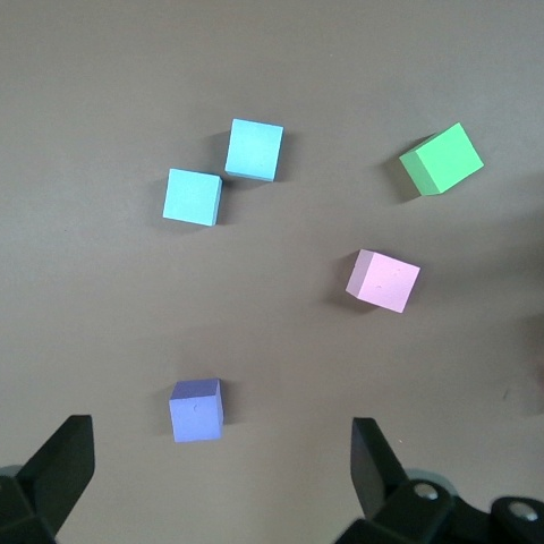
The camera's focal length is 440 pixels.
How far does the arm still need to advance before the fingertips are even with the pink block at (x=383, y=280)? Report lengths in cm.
37.2 centimeters

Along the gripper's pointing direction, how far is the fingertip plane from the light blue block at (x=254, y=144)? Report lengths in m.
0.370 meters

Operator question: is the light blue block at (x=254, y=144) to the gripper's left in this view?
No

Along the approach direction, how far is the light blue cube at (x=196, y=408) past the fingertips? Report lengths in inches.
15.2 inches

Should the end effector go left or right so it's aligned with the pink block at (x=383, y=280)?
Right

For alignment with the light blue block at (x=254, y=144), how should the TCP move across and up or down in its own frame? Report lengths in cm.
1.5 centimeters right, then 18.6 centimeters up

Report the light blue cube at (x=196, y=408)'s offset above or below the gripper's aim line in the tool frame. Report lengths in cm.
14.1 centimeters down

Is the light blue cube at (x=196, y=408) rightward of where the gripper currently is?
No

